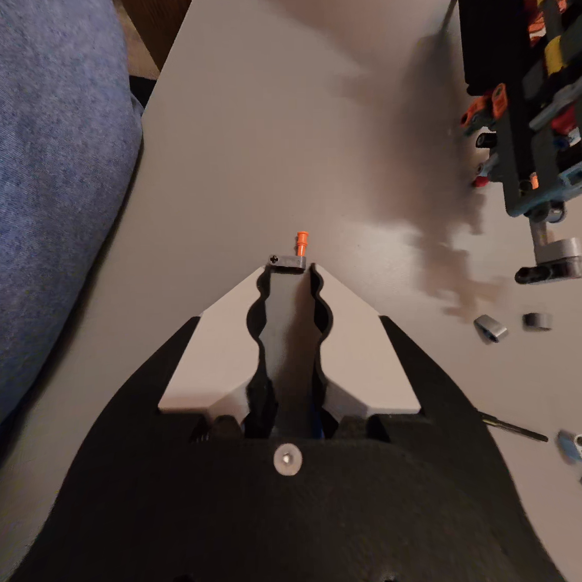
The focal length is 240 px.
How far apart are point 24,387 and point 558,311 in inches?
12.33

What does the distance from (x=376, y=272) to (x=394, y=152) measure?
8.5 cm

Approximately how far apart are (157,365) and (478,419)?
8.8 cm

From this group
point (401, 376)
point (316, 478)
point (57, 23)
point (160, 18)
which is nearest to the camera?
point (316, 478)

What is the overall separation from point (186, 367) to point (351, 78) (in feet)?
0.719

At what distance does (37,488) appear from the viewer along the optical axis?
14.4 centimetres

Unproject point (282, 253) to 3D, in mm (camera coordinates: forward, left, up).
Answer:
(159, 6, 25)

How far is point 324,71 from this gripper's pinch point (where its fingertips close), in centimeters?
15.1

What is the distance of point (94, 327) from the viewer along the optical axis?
6.25 inches

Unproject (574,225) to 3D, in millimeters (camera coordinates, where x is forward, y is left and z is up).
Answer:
(149, -173, 40)

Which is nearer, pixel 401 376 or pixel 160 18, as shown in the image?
pixel 401 376

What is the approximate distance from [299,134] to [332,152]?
0.091 feet

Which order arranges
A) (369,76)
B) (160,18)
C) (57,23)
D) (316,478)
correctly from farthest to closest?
(160,18), (369,76), (57,23), (316,478)

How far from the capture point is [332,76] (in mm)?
179

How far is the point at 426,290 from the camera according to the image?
0.488 feet

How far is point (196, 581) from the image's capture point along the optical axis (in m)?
0.036

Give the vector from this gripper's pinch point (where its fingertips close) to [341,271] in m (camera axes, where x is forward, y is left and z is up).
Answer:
(0.002, -0.032, -0.002)

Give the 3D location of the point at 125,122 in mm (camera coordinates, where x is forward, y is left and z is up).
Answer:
(161, 109, 111)

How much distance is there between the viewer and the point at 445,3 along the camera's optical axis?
183 millimetres

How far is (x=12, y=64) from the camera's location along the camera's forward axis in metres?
0.109

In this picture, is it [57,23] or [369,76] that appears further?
[369,76]

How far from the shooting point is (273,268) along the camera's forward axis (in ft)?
0.518

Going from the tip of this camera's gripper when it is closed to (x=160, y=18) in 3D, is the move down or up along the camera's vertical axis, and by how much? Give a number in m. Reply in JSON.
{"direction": "up", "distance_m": 0.459}

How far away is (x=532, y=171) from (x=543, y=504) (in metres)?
0.166

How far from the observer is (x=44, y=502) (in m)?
0.142

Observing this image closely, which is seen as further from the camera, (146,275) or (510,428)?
(146,275)

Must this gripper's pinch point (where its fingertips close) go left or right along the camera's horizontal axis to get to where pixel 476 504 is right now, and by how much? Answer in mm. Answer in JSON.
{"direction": "right", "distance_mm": 35}
